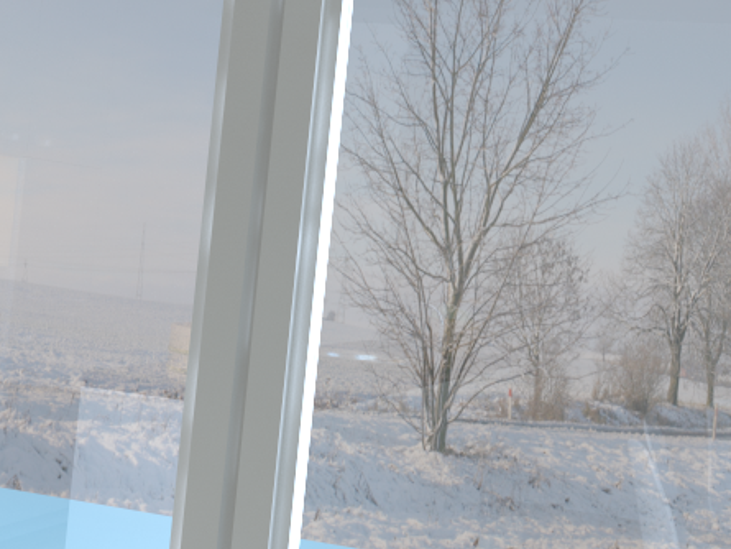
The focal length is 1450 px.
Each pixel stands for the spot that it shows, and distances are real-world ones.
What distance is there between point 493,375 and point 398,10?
0.60m

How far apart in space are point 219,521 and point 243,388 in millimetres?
221

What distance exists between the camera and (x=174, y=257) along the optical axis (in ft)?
8.03

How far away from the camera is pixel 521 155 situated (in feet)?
7.43

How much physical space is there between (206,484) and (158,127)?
60 centimetres

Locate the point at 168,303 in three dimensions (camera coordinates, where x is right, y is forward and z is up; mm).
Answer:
(-333, 2452, -48)

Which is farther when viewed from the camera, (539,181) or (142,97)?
(142,97)

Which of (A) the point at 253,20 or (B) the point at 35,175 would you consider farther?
(B) the point at 35,175

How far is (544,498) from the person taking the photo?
225 centimetres

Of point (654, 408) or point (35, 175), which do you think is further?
point (35, 175)

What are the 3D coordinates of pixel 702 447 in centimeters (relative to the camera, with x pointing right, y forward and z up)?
(50, 217, -26)

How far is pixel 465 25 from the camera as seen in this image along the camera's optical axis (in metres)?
2.29

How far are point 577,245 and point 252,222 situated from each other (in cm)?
53

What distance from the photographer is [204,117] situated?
7.99 ft

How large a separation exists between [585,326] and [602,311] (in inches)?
1.3

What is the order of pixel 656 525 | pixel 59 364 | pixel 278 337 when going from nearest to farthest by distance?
pixel 656 525
pixel 278 337
pixel 59 364

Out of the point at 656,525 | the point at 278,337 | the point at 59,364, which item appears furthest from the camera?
the point at 59,364

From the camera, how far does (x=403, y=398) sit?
7.61ft

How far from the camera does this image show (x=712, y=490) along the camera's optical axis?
217 centimetres

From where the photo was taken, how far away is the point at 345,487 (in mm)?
2350

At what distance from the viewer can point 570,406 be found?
224 centimetres

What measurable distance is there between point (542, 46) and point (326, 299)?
0.53 m

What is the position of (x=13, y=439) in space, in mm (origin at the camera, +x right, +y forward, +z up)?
(-614, 2542, -288)
